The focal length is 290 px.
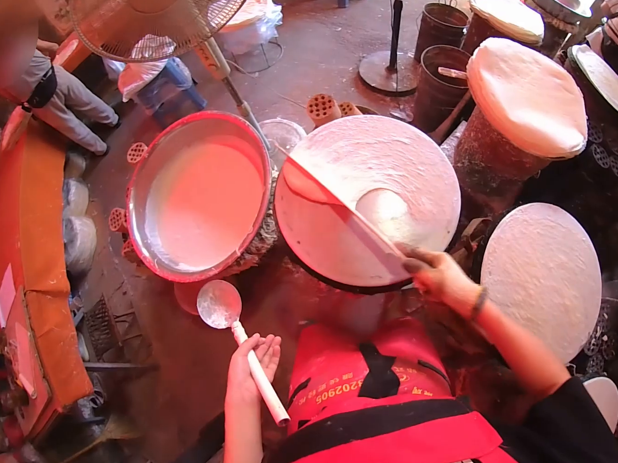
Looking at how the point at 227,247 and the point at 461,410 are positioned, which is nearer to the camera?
the point at 461,410

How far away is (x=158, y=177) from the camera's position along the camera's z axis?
90.7cm

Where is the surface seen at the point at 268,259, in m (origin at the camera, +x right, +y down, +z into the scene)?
(-0.188, 0.129, 1.303)

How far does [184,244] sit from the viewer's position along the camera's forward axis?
0.86 m

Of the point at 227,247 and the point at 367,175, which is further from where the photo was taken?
the point at 227,247

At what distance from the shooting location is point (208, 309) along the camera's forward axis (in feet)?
1.80

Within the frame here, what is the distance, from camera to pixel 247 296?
4.099 ft

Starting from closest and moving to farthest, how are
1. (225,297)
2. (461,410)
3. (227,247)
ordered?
(461,410), (225,297), (227,247)

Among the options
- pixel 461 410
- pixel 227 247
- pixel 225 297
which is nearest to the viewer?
pixel 461 410

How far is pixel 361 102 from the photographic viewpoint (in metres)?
1.56

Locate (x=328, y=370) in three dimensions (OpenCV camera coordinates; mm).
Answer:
(31, 245, 459)

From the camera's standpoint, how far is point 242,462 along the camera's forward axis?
0.987ft

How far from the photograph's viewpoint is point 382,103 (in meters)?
1.55

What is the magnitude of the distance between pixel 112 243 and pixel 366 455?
194.0cm

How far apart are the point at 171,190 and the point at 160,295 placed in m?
0.86

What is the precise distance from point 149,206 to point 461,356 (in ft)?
4.41

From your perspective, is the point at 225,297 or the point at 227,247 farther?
the point at 227,247

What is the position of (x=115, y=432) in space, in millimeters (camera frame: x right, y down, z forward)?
(-1373, 1302, 1216)

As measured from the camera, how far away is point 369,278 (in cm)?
51.4

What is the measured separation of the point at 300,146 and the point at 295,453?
1.847 ft

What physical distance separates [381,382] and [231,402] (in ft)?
0.75

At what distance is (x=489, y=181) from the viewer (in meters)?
0.78

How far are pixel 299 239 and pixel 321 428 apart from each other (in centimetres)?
37.3
